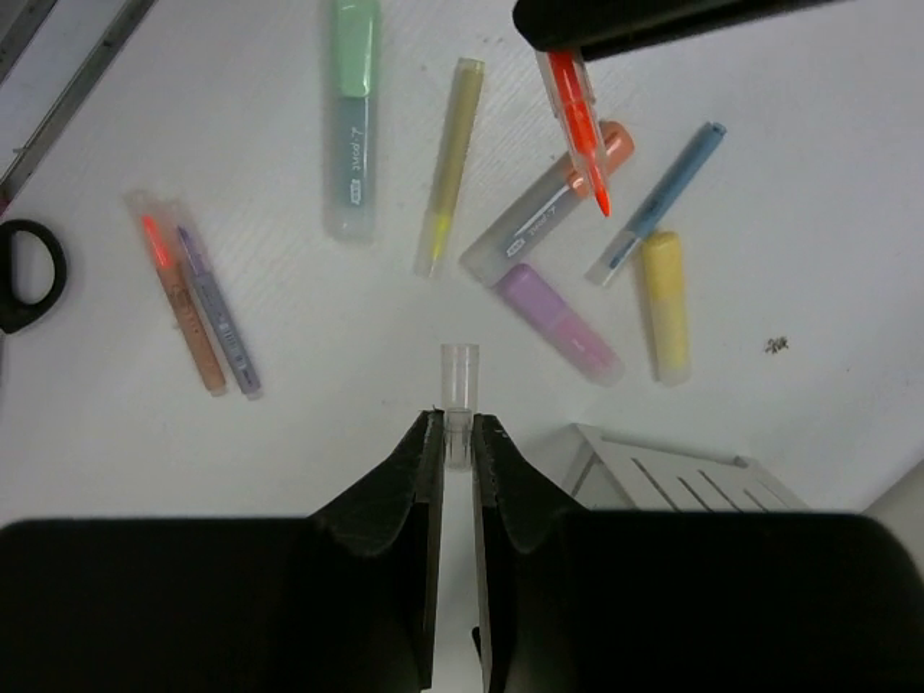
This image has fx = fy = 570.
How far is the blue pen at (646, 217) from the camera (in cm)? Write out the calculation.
Real size ≈ 11.8 cm
Edges: (596, 282), (718, 125)
Size in the image = √((718 − 596)² + (282 − 125)²) = 199 px
Distance = focal length × real size ÷ size in the image = 570 × 11.8 ÷ 199 = 33.8 cm
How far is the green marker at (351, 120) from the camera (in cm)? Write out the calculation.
Real size ≈ 1.9 cm
Edges: (335, 120), (374, 120)
Size in the image = 374 − 335 = 39 px
Distance = focal length × real size ÷ size in the image = 570 × 1.9 ÷ 39 = 27.8 cm
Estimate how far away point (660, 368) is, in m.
0.41
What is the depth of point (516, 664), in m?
0.07
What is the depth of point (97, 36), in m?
0.25
